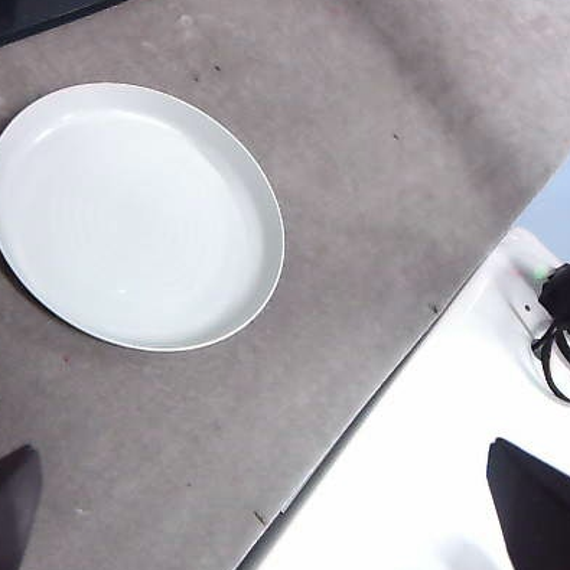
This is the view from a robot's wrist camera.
### sideways offset the plate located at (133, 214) vs gripper
86mm to the left

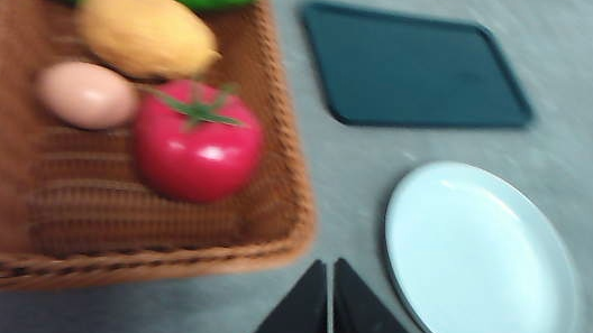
### sideways offset the egg vs gripper
159mm to the left

